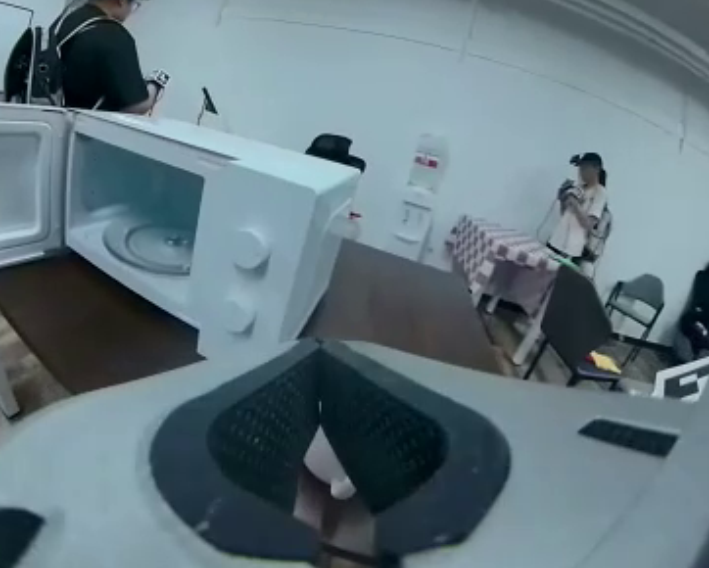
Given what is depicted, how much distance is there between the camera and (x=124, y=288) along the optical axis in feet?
1.288

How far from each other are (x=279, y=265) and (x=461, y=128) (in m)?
2.605

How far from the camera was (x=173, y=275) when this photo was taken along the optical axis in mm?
404

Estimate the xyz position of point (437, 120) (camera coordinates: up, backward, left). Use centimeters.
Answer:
(138.0, -229.2, -77.0)

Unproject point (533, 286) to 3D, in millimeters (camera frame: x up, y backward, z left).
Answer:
(-82, -2256, -1409)

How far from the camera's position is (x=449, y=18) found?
1.912 m

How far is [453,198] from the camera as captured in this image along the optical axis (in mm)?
2528

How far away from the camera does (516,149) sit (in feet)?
7.479

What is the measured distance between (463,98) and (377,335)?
251.4 cm

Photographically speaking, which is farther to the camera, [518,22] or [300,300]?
[518,22]

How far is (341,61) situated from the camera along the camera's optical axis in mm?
2200

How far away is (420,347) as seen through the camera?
54.1 centimetres

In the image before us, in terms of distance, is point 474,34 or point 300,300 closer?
point 300,300

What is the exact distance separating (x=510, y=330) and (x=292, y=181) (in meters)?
2.699

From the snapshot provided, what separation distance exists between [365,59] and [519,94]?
1439 mm

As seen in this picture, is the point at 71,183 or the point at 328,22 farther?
the point at 328,22

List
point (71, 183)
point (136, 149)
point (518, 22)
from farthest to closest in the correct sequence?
point (518, 22) → point (71, 183) → point (136, 149)

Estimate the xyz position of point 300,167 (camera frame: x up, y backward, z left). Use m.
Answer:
(0.141, -0.337, 0.065)

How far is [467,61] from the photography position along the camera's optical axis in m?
2.053

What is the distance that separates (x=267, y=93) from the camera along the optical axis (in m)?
2.402

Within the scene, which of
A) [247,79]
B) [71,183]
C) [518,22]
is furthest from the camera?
[247,79]

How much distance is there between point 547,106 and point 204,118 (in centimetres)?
342.2

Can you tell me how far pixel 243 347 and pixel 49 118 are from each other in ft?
1.414
